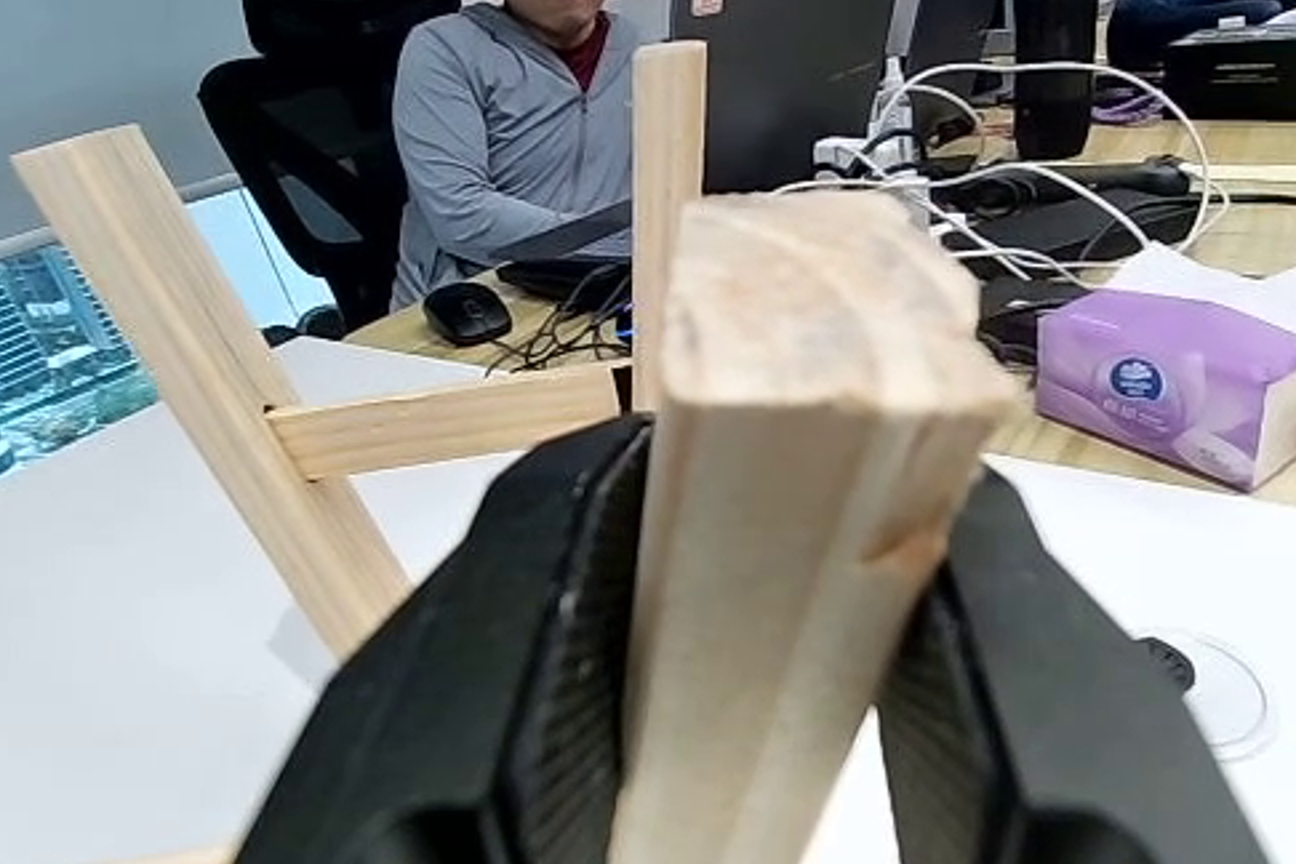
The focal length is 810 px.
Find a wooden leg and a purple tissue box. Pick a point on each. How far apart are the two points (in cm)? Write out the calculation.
Wooden leg: at (836, 396), depth ≈ 5.9 cm
Purple tissue box: at (1214, 393), depth ≈ 37.0 cm
Difference across the image ≈ 20.4 cm
Depth difference = 37.0 − 5.9 = 31.1 cm
Straight-line distance = √(difference across the image² + depth difference²) = √(20.4² + 31.1²) = 37.2 cm
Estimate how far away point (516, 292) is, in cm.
71.8
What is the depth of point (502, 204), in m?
0.958
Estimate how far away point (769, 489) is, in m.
0.062
